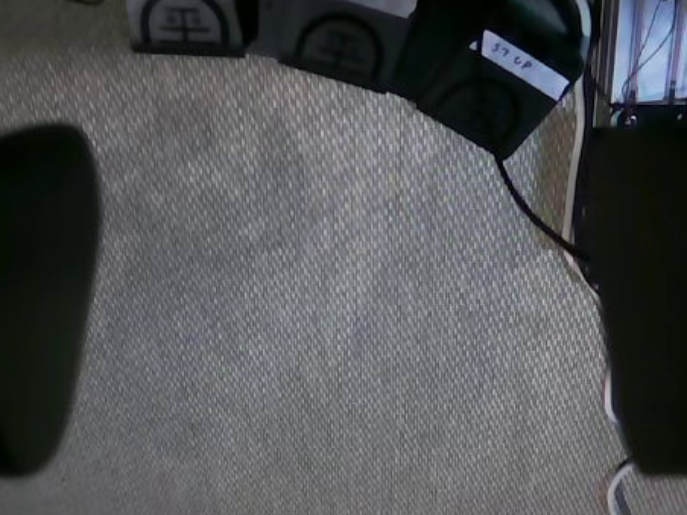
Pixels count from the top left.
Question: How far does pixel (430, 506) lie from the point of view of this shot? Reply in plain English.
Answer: The camera is separated from pixel (430, 506) by 0.869 m.

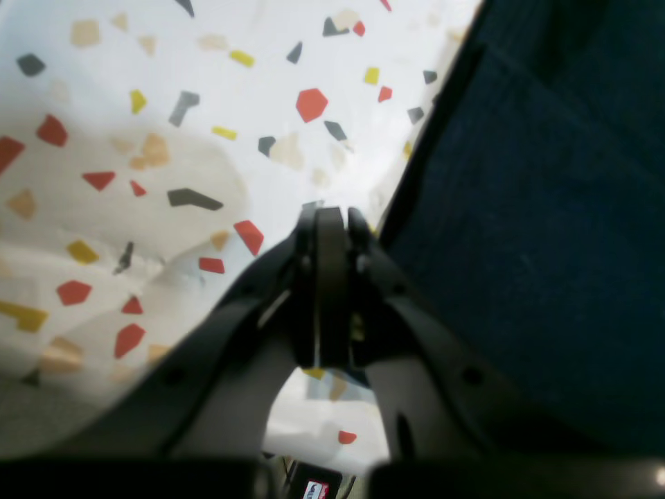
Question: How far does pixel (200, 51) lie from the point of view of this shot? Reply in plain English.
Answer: The camera is separated from pixel (200, 51) by 0.143 m.

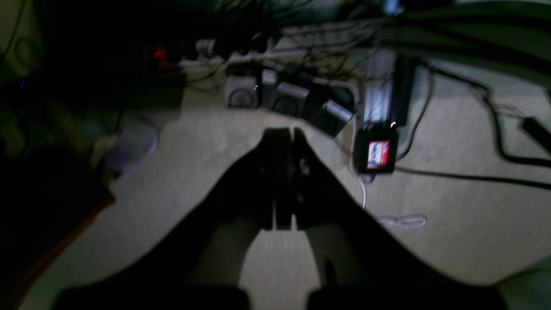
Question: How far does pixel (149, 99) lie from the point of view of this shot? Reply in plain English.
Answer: The camera is separated from pixel (149, 99) by 0.711 m.

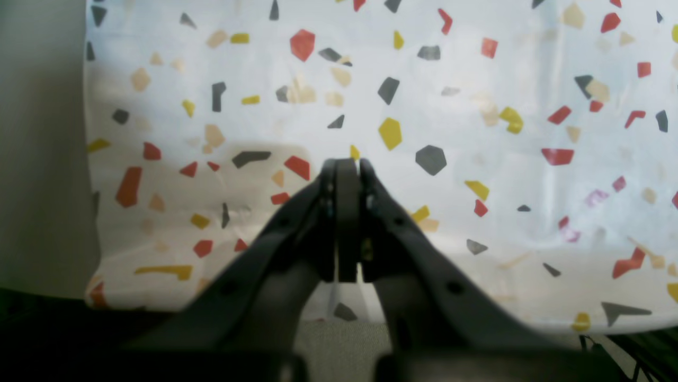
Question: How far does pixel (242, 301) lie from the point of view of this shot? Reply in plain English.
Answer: The camera is separated from pixel (242, 301) by 0.061 m.

